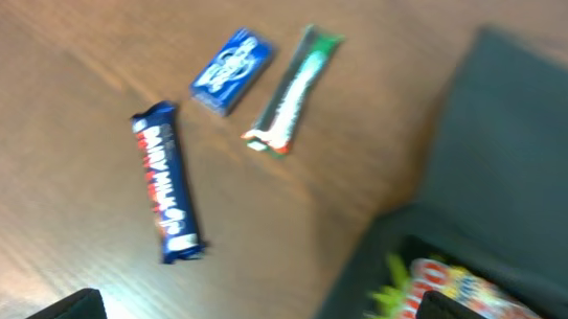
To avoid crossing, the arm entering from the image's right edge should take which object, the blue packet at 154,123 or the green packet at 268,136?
the green packet
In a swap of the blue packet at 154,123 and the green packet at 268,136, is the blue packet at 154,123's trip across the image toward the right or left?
right
